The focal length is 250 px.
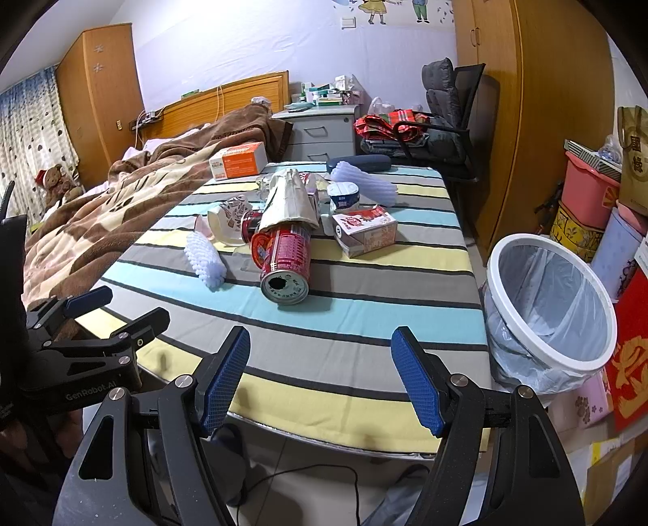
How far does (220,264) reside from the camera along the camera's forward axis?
0.285 meters

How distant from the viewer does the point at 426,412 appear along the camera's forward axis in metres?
0.072

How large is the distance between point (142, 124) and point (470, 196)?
7.731 ft

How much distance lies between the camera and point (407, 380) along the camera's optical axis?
9.5 centimetres

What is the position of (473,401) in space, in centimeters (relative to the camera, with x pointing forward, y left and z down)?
(6.3, -5.2, 4.5)

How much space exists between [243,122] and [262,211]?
1004 mm

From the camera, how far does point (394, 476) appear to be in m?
0.436

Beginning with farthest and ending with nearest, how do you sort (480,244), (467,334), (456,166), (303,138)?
(303,138) → (480,244) → (456,166) → (467,334)

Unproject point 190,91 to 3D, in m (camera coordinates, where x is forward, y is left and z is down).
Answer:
(1.370, 0.976, -1.362)

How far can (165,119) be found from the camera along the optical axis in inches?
57.49

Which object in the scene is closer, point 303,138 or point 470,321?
point 470,321

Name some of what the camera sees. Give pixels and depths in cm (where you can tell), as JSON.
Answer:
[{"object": "paper bag", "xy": [289, 198], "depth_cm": 27.9}, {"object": "yogurt cup", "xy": [343, 196], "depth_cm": 31.6}, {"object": "red can", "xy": [285, 259], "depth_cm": 23.7}, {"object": "chair", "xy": [445, 117], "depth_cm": 74.9}, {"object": "small carton", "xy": [364, 231], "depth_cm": 28.6}, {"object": "white bin", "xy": [551, 308]}]

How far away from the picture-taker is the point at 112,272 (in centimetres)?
33.8

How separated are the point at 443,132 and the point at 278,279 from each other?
90.7cm

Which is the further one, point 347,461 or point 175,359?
point 347,461

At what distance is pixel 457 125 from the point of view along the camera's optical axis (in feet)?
2.298

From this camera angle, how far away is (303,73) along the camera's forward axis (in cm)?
121.5

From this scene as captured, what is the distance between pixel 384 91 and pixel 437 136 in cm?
72.0
